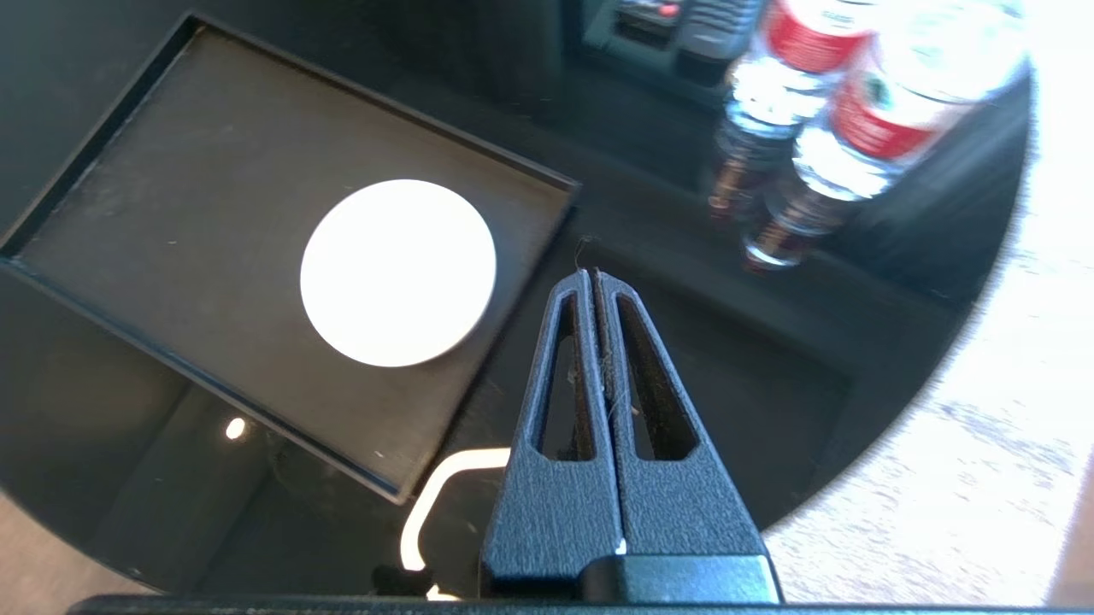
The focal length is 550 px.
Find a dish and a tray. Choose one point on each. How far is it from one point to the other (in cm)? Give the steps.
Dish: at (399, 272), depth: about 36.9 cm
Tray: at (172, 213), depth: about 41.4 cm
Gap in the image plane: about 19.2 cm
Depth gap = 41.4 - 36.9 = 4.5 cm
Distance = sqrt(gap in the image plane^2 + depth gap^2) = sqrt(19.2^2 + 4.5^2) = 19.7 cm
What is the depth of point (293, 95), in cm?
43.2
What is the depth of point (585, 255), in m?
0.389
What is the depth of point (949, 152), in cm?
39.5
